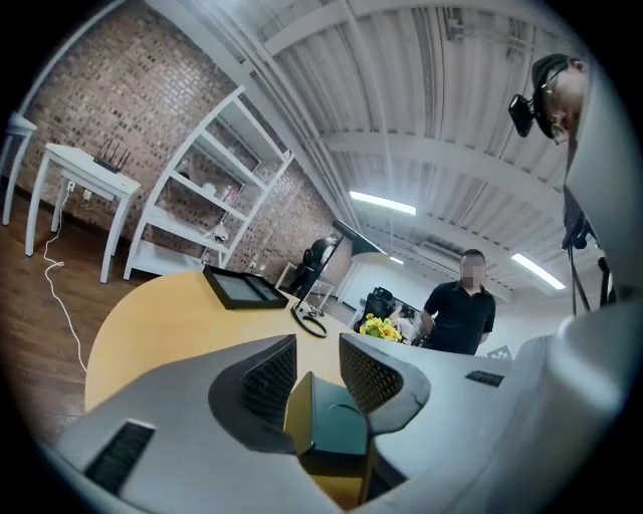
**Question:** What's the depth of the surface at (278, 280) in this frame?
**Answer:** 322.6cm

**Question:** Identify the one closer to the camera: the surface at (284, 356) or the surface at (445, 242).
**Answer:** the surface at (284, 356)

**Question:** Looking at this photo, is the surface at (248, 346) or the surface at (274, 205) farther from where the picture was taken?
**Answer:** the surface at (274, 205)

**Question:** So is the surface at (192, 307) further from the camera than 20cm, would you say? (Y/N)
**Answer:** Y

